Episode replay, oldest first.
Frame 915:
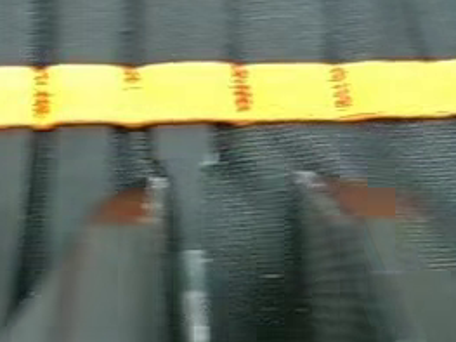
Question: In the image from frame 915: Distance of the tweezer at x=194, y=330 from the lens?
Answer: I'd say 3.7 in.

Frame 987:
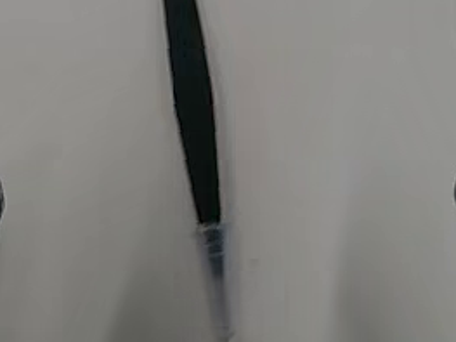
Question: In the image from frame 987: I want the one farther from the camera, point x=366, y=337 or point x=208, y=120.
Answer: The farther one is point x=208, y=120.

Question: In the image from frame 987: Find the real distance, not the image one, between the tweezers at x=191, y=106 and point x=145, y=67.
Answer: Somewhere around 0.7 in.

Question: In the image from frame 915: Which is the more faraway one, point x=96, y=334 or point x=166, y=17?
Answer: Looks like point x=166, y=17.

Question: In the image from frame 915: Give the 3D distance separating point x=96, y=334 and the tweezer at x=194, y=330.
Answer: Just about 1.2 in.

